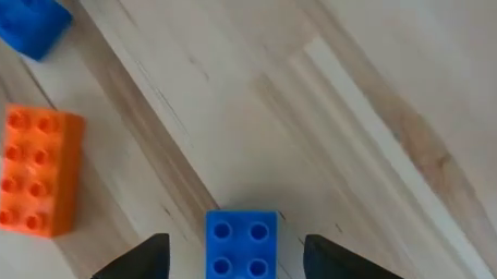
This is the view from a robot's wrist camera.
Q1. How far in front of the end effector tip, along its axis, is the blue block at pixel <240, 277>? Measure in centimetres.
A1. 3.4 cm

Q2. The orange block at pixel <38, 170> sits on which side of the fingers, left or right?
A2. Left

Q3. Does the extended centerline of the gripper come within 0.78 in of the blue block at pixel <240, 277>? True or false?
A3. False

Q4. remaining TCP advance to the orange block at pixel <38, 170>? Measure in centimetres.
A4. 6.5 cm

